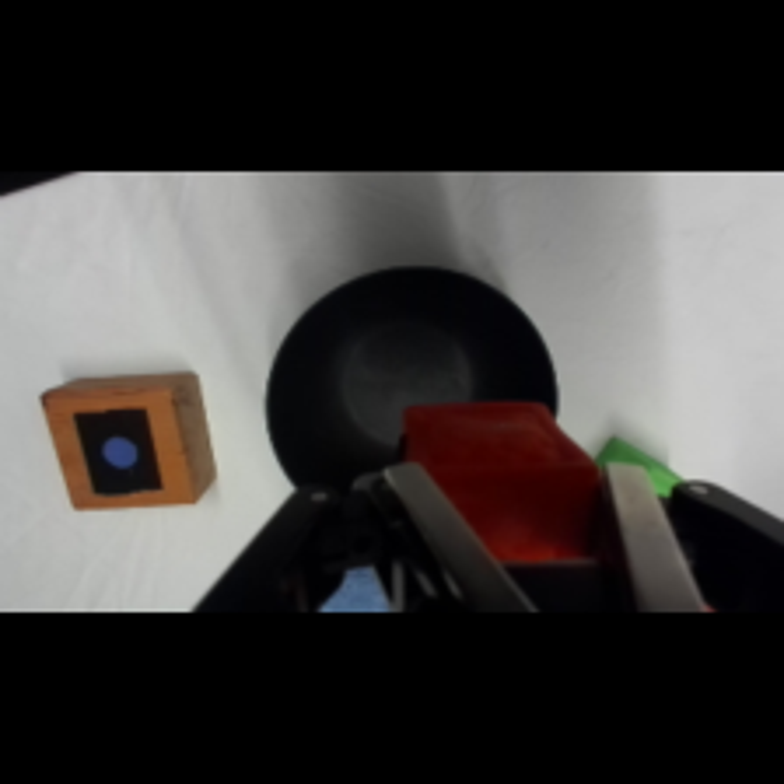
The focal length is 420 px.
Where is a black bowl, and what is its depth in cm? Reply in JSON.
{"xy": [379, 348], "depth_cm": 30.1}
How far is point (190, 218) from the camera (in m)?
0.279
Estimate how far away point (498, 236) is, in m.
0.283
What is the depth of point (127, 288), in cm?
29.1
